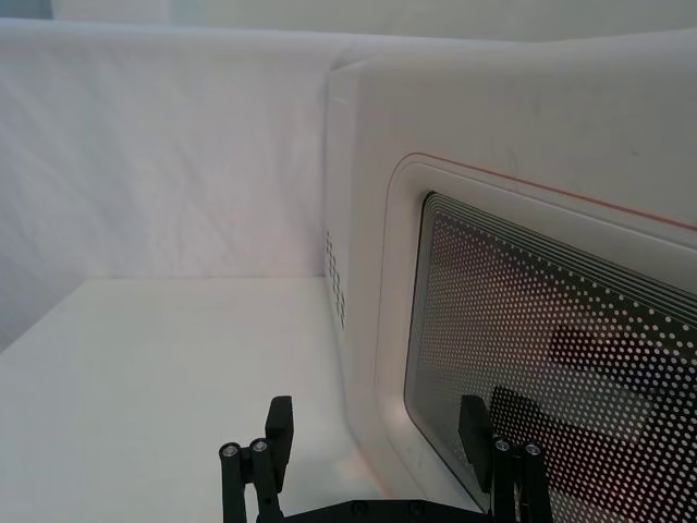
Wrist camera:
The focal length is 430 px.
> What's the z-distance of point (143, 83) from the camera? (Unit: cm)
47.3
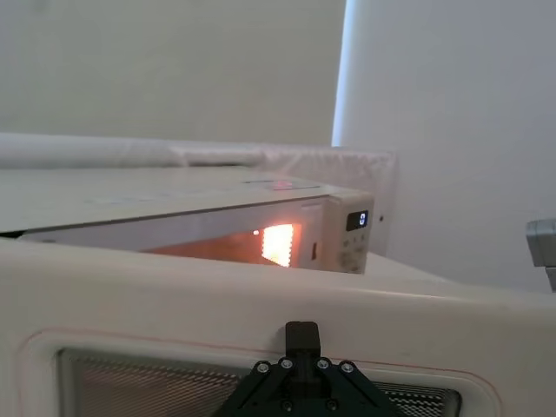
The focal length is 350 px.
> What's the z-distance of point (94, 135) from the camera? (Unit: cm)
59.1
